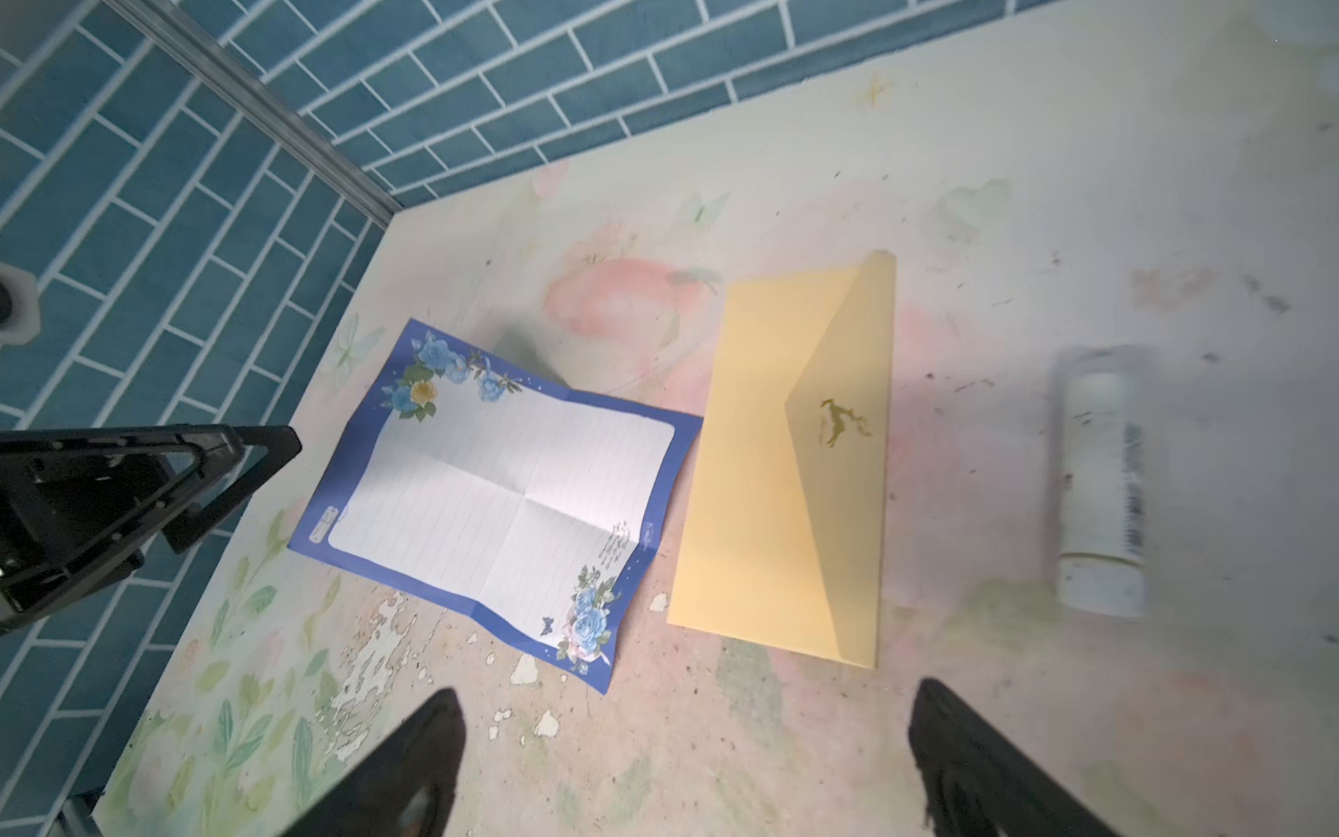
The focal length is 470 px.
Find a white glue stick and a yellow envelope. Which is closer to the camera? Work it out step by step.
White glue stick: pixel (1099, 582), depth ≈ 17.5 cm
Yellow envelope: pixel (783, 530), depth ≈ 25.9 cm
Compare the depths: 17.5 < 25.9
Answer: white glue stick
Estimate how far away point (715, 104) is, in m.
0.46
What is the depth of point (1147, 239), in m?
0.23
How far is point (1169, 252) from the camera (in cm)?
22.6
